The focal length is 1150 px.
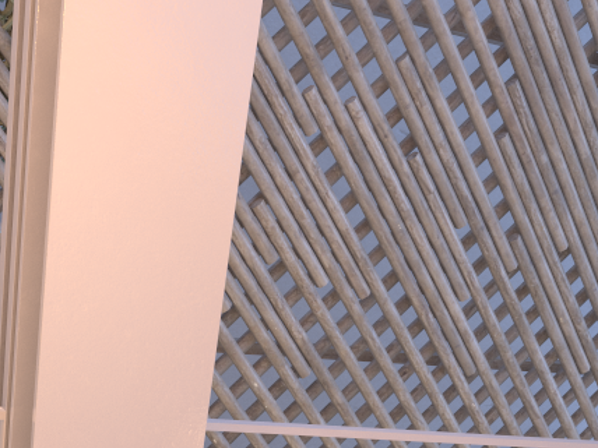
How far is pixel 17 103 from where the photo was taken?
41.1 inches

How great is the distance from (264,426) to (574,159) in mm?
2316

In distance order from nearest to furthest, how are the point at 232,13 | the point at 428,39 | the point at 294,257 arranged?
the point at 232,13, the point at 294,257, the point at 428,39

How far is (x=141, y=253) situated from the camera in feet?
3.13

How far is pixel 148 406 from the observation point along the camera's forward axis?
38.1 inches

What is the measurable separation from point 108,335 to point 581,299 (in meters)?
2.70

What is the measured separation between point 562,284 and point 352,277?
0.69 metres

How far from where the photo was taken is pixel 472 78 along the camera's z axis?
3176 mm

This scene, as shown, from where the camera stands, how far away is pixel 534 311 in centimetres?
339

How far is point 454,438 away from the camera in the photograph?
122 centimetres

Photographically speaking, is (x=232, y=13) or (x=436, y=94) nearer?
(x=232, y=13)

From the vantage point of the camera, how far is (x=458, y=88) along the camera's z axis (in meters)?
3.10

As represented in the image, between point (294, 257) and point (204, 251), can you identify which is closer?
point (204, 251)

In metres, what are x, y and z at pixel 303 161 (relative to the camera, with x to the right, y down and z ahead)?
(0.01, -0.13, 2.88)

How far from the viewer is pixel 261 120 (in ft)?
9.24

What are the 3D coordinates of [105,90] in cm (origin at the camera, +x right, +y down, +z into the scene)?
(-14, -9, 93)

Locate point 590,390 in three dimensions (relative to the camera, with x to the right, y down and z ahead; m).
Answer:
(1.22, 0.67, 4.98)

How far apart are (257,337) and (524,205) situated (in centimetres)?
83

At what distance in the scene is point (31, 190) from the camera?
996mm

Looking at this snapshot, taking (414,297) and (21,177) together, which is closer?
(21,177)

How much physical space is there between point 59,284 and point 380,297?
2150mm

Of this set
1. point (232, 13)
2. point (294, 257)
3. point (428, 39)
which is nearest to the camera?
point (232, 13)

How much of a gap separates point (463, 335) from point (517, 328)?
0.64 feet
